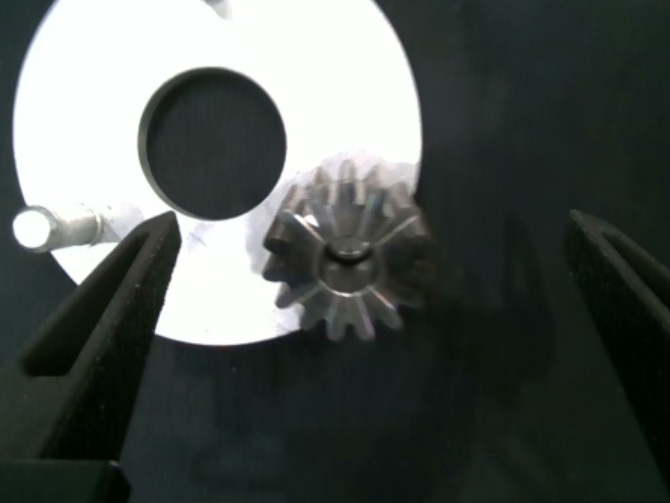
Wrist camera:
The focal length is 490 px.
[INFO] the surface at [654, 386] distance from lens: 0.089 metres
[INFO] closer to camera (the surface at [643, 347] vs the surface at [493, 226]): the surface at [643, 347]
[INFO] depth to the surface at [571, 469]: 0.180 metres
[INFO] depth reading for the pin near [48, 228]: 0.143 metres
